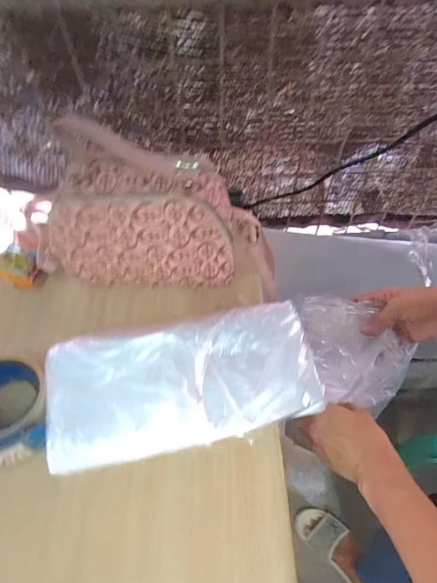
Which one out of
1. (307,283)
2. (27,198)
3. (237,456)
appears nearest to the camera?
(237,456)

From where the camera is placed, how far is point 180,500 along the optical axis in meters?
0.369

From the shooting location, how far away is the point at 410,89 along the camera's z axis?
0.491 meters

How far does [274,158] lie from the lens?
558 millimetres

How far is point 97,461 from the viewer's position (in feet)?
1.152

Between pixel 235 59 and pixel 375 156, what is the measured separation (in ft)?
0.813

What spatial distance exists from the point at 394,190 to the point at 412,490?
45.3 centimetres

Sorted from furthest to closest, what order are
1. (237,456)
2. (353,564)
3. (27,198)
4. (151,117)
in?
(353,564) → (27,198) → (151,117) → (237,456)

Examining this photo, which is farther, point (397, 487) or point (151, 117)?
point (151, 117)

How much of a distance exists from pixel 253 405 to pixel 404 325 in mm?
231

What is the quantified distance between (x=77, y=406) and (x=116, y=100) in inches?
14.72

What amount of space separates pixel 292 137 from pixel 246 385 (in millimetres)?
364

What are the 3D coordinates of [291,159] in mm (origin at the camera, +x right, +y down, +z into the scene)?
(110, -200, 558)

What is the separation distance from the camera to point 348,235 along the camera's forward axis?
652 mm

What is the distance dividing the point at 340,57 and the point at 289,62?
6.4 cm

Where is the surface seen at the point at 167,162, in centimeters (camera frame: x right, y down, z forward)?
(-5.4, -13.7, 39.2)

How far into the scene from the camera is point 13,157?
0.518m

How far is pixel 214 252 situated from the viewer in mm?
429

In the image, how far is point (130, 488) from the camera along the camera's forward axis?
1.216 feet

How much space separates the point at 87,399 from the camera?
0.366 metres

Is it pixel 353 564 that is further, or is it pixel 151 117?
pixel 353 564

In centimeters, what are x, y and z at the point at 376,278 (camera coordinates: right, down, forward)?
(31.7, -2.7, 73.9)
